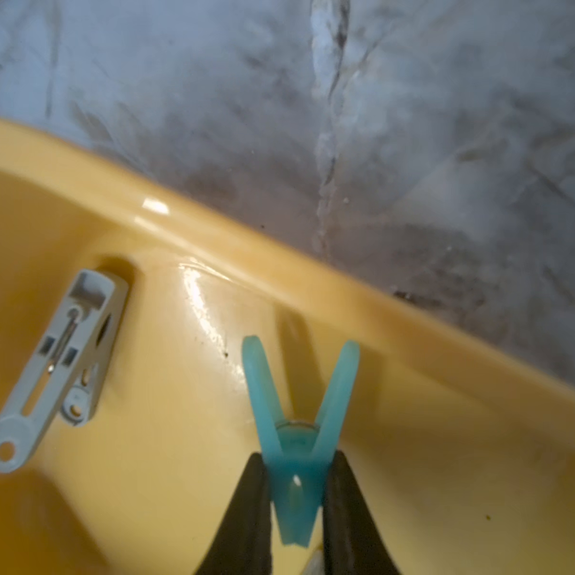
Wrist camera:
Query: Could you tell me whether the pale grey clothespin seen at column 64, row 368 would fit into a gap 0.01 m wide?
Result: No
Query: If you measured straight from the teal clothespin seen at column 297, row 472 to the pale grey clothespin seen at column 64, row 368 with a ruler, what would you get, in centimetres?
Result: Roughly 7.2 cm.
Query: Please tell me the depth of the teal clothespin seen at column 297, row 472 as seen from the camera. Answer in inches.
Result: 3.2 in, roughly.
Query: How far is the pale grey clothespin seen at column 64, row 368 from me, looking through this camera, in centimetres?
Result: That's 9.3 cm.
